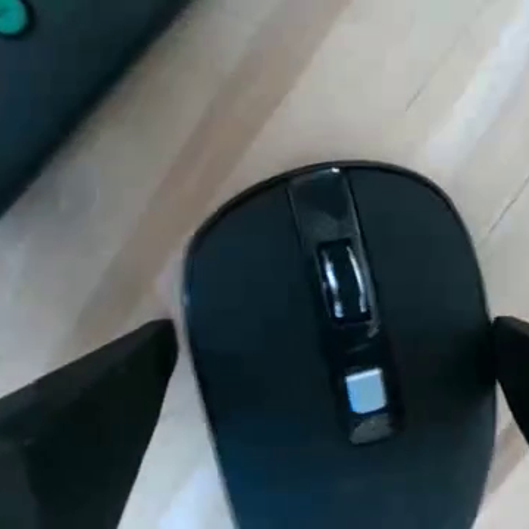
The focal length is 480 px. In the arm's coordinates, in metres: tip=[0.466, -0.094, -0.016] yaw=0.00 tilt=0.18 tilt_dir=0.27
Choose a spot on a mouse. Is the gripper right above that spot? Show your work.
Mouse: at (335, 331)
Going straight down, the gripper lands at: (330, 346)
Offset right in the image ≈ -0.004 m
Offset up in the image ≈ 0.013 m
Image right, in the arm's axes = (cos(yaw), sin(yaw)) = (cos(0.00), sin(0.00)) = (1.000, 0.000)
Image up, in the arm's axes = (-sin(yaw), cos(yaw)) = (0.000, 1.000)
Move = offset right × image right + offset up × image up = -0.004 × (1.000, 0.000) + 0.013 × (0.000, 1.000) = (-0.004, 0.013) m
Target = tip + move = (0.466, -0.094) + (-0.004, 0.013) = (0.462, -0.081) m
Length of the move = √((-0.004)² + 0.013²) = 0.014 m
Lined up (within 0.02 m)? 0.014 < 0.02, so yes
